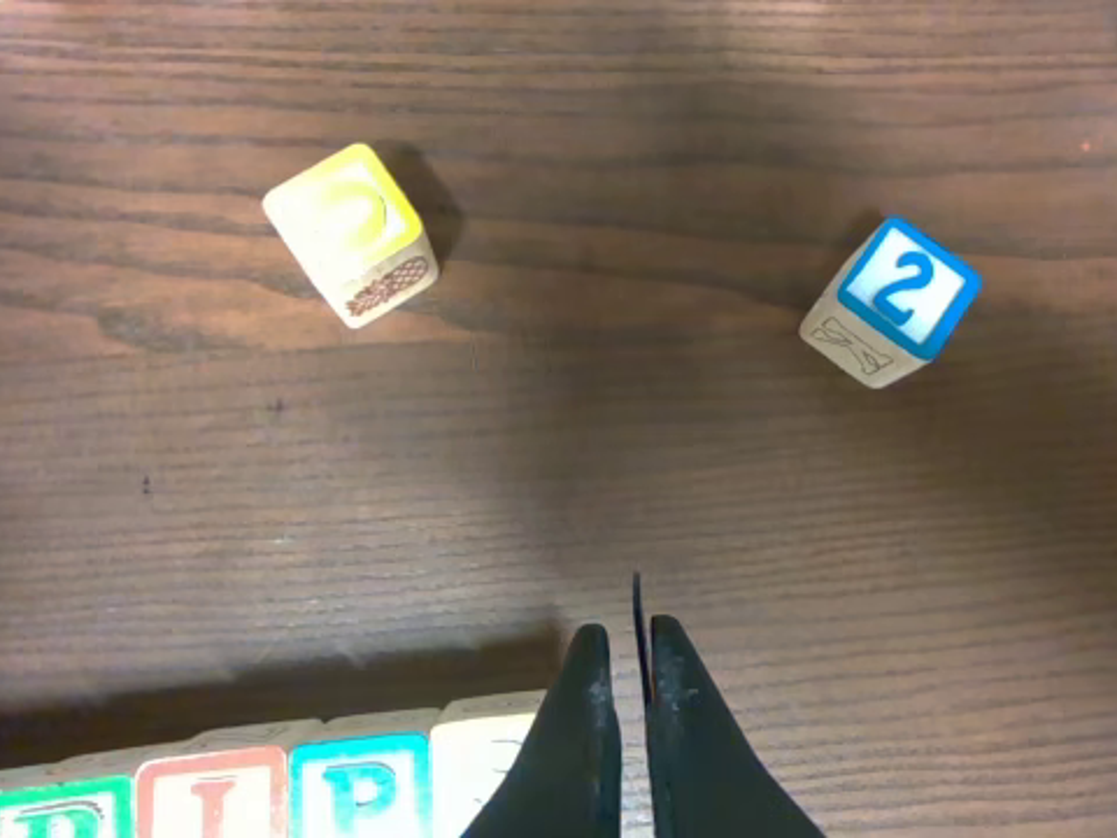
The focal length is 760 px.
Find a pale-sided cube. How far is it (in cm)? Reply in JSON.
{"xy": [347, 222], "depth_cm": 18.2}
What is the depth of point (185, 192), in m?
0.212
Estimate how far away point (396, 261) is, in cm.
18.8
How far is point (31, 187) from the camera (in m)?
0.209
